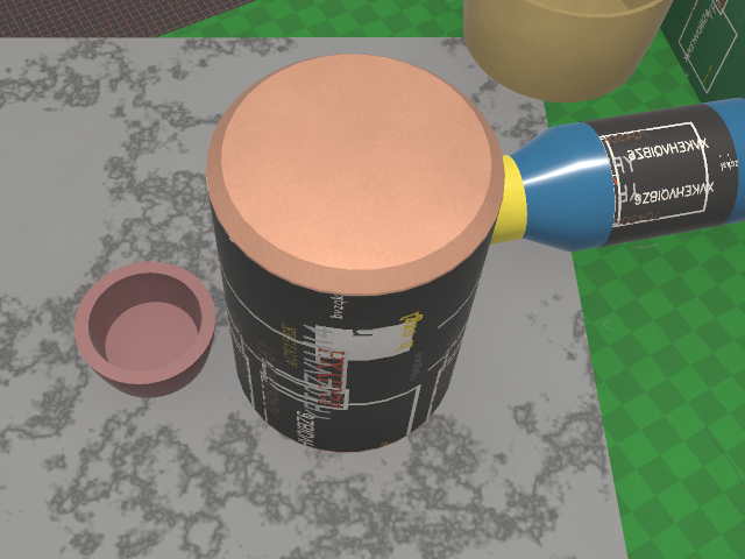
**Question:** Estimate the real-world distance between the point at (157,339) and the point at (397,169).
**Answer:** 5 inches

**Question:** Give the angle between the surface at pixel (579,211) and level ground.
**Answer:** 59°

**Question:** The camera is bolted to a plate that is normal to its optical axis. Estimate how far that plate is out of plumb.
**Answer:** 59°

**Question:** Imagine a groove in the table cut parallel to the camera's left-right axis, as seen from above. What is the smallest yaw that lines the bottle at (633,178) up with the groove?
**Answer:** 13°

